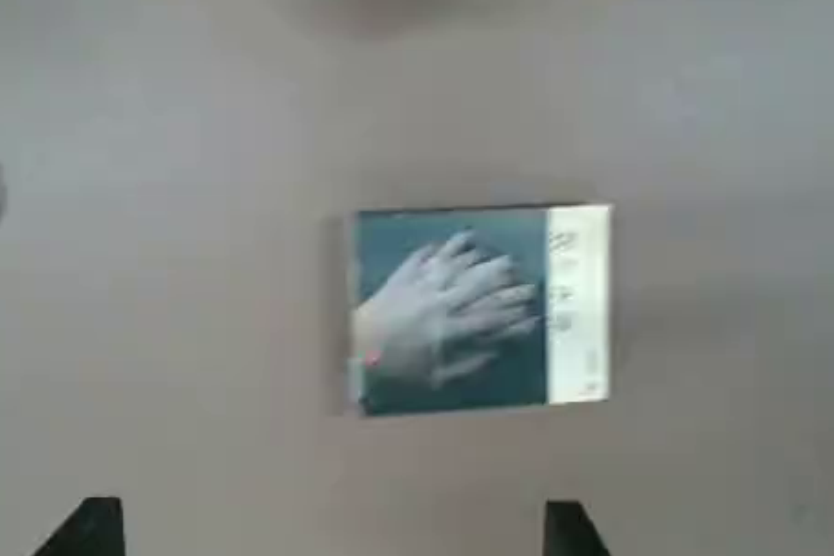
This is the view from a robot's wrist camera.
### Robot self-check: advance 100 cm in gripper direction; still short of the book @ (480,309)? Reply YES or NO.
NO

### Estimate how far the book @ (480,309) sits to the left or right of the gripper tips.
0.085 m to the right

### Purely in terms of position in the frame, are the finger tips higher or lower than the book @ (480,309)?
lower

